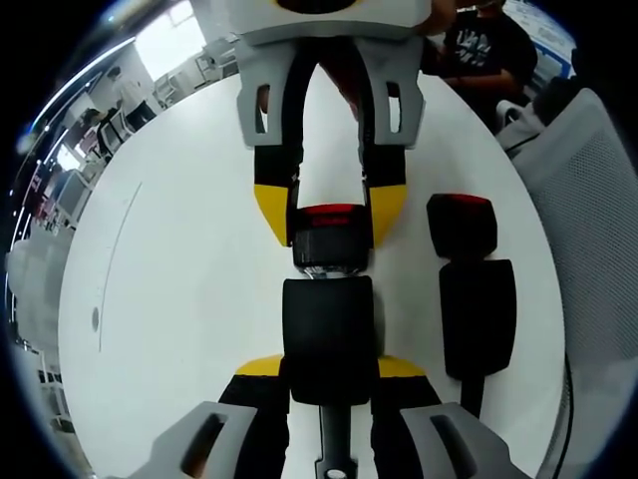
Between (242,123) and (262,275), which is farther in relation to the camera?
(262,275)

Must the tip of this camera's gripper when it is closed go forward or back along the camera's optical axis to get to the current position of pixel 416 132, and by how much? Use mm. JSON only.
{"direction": "back", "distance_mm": 23}

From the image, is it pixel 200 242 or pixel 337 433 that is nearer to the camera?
pixel 337 433

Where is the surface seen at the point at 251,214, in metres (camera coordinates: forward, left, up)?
(0.172, 0.068, 0.035)

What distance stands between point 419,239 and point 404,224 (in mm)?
17

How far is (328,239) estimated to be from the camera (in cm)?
12.8

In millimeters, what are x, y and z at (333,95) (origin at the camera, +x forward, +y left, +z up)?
(238, -5, 225)

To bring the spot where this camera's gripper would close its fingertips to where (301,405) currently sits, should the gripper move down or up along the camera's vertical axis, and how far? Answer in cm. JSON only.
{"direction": "down", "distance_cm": 4.1}

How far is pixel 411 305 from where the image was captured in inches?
5.11

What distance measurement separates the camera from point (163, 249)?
0.567 feet

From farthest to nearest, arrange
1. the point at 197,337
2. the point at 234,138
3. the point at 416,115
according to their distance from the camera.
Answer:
the point at 234,138 > the point at 197,337 > the point at 416,115

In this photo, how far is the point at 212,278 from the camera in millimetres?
153

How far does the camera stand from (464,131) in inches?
7.49

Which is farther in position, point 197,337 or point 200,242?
point 200,242

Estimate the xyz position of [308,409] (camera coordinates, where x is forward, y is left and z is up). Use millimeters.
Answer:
(112, 14, -102)

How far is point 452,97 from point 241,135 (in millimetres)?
323

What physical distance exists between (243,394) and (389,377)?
61 mm

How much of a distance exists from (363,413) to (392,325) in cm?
6.2

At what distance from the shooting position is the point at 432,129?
19.3 cm

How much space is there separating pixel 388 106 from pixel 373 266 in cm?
10.1

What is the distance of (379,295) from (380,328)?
0.071 feet

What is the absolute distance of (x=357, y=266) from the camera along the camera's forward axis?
0.13 metres

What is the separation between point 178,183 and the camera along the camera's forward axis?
0.21 metres

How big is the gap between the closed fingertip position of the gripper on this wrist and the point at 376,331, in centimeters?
3.0

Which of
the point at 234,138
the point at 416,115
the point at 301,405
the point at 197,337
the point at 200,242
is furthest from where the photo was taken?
the point at 234,138

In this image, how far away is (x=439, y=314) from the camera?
125 millimetres

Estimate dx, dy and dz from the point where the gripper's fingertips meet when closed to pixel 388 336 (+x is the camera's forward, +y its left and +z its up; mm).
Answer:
(9, -33, 6)
